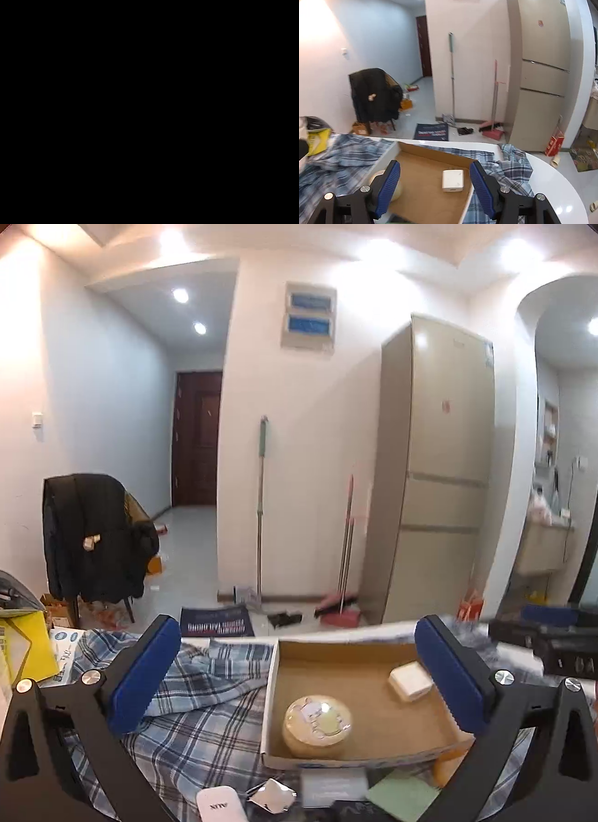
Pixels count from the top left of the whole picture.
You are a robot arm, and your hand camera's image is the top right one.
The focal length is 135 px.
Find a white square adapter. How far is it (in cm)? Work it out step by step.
Position in the image: (453, 180)
Opposite edges: (442, 180), (464, 180)
Size in the image = 464 - 442 = 22 px
Physical size: about 4.9 cm
Depth = focal length * physical size / size in the image = 135 * 4.9 / 22 = 30.1 cm
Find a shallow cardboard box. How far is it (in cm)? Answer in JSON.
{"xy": [421, 157], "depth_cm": 37.4}
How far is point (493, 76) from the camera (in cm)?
134.9
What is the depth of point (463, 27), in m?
1.145
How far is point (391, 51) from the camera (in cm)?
255.0
